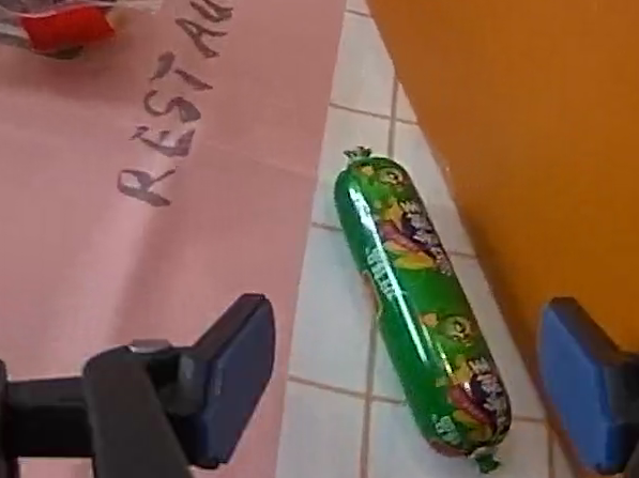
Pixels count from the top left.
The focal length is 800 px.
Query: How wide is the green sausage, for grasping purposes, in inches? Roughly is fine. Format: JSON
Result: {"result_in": 1}
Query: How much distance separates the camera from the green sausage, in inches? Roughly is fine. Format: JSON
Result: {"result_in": 7}
